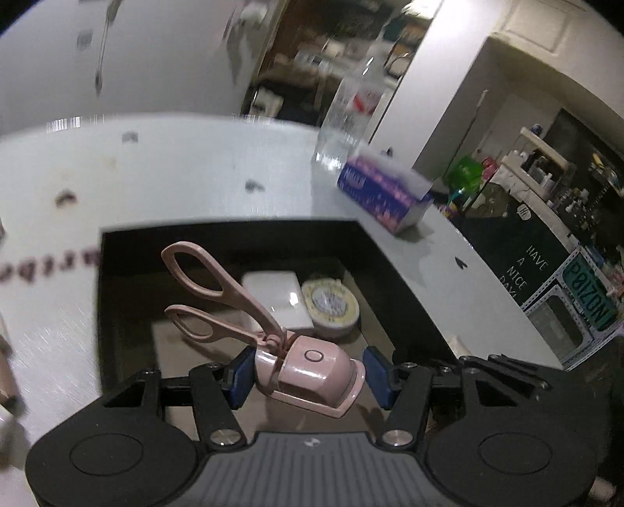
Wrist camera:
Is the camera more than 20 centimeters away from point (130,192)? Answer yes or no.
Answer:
Yes
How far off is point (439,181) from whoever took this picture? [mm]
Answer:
About 1623 millimeters
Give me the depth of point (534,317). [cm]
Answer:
About 108.5 centimeters
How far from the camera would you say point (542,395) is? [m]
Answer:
About 0.121 meters
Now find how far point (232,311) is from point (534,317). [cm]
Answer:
About 142.5 centimeters
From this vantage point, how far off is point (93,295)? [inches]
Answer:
About 7.0 inches
